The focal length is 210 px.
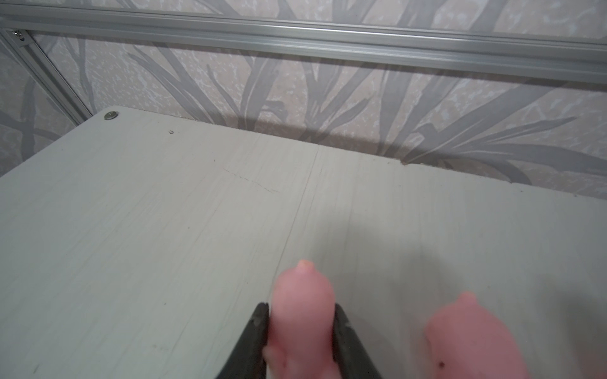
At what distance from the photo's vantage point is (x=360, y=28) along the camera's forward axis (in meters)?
0.262

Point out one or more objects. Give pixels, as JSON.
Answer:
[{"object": "small pink plastic pig", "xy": [302, 292]}]

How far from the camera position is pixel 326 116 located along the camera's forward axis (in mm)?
373

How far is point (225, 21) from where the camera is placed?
28.8cm

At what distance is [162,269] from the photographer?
124 millimetres

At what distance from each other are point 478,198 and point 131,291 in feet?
0.744

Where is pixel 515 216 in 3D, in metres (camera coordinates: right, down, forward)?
(0.147, 0.016, 0.143)

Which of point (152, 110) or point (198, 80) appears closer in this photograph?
point (198, 80)

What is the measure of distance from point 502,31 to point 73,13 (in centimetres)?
58.8

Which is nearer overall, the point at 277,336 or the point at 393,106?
the point at 277,336

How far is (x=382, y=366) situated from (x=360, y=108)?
327 mm

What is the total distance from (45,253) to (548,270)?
0.975ft

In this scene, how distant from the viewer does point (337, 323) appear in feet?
0.258

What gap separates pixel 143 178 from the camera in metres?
0.169

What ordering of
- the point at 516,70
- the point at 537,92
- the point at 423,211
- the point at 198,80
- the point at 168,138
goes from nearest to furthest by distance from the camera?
the point at 423,211
the point at 168,138
the point at 516,70
the point at 537,92
the point at 198,80

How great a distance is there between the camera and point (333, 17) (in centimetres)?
27.2

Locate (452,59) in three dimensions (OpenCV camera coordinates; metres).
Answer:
(0.180, -0.141, 0.244)

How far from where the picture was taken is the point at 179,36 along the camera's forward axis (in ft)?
1.012
